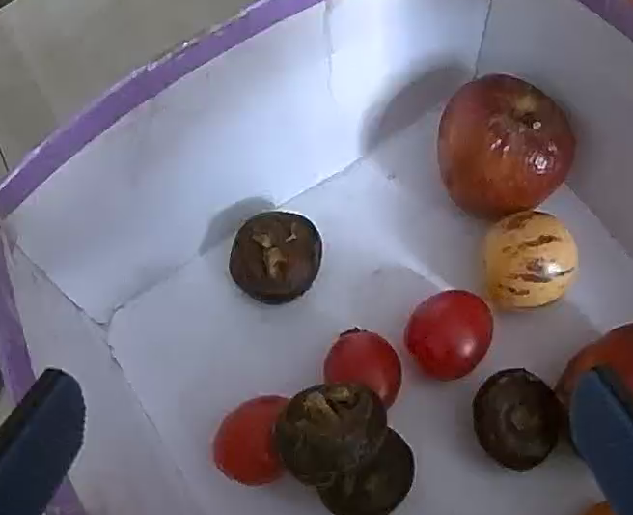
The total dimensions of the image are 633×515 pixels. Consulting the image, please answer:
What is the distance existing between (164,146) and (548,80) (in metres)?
0.177

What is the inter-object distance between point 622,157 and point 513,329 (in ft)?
0.308

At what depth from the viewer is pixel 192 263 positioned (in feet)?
0.918

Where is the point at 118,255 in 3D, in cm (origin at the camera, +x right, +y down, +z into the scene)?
(-8.3, 0.0, 24.1)

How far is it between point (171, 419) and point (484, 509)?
0.461 ft

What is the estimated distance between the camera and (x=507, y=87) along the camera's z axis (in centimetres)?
24.9

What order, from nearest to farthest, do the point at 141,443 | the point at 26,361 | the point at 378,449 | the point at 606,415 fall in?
the point at 606,415, the point at 26,361, the point at 378,449, the point at 141,443

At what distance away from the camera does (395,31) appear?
24.6cm

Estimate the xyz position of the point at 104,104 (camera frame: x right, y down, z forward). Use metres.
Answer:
(-0.070, -0.049, 0.183)

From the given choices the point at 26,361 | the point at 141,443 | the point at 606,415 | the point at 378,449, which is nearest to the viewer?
the point at 606,415

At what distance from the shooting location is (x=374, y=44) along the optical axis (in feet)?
0.811

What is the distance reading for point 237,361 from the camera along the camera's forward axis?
26.1cm

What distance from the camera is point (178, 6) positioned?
3.285 ft

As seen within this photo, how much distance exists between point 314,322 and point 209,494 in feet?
0.295

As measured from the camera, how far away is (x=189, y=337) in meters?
0.265

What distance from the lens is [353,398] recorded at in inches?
7.66

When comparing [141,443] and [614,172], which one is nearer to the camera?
[141,443]

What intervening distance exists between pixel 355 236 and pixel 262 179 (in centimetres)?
5.2

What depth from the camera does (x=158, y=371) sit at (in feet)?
0.852

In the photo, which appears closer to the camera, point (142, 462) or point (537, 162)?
point (142, 462)

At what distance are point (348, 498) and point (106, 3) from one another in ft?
3.515

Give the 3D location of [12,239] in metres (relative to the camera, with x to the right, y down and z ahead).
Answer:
(-0.105, -0.005, 0.186)

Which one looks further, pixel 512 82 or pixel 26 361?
pixel 512 82
